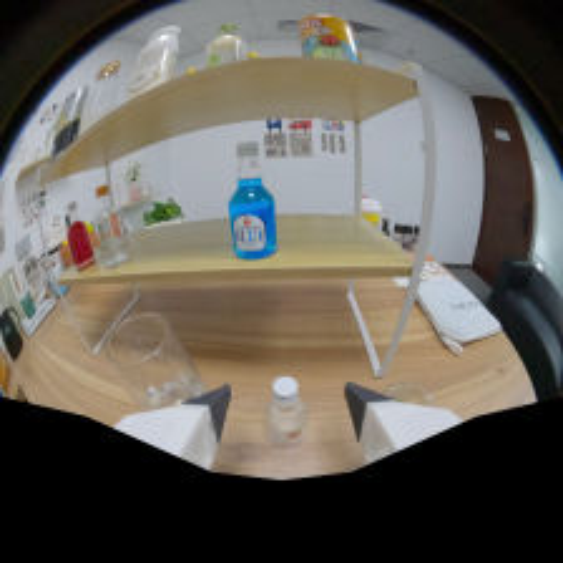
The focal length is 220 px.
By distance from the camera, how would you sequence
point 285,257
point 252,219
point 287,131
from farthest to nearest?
1. point 287,131
2. point 285,257
3. point 252,219

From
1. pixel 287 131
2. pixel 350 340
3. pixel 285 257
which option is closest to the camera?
pixel 285 257

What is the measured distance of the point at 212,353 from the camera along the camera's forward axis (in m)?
0.30

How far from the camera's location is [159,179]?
155.6cm

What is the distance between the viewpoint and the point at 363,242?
0.722 ft

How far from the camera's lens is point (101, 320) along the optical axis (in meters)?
0.36

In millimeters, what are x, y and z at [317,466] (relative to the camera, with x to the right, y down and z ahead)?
(35, 179, 155)

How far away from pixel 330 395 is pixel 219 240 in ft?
0.74

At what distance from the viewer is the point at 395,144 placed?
1526mm

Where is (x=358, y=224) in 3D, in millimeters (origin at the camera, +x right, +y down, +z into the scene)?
(105, -80, 282)

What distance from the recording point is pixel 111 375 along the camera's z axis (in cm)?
24.0

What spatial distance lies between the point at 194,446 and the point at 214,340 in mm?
268

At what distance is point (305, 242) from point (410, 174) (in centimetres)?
214.2

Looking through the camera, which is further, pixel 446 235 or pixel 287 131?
pixel 446 235

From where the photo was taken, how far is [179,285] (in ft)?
1.58

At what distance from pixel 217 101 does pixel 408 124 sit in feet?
7.34

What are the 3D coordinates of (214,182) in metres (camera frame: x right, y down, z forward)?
(-0.612, -0.926, 1.801)

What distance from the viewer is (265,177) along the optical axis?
1772 millimetres

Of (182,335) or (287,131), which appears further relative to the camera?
(287,131)

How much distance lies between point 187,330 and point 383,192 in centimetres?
204.3

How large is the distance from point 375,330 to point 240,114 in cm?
37.3

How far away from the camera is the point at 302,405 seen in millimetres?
161
